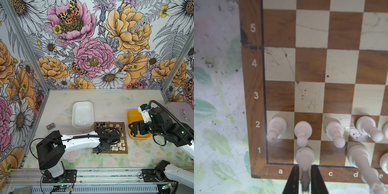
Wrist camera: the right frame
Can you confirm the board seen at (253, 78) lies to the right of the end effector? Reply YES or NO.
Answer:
NO
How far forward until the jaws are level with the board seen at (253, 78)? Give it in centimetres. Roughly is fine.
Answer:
It's 4 centimetres.
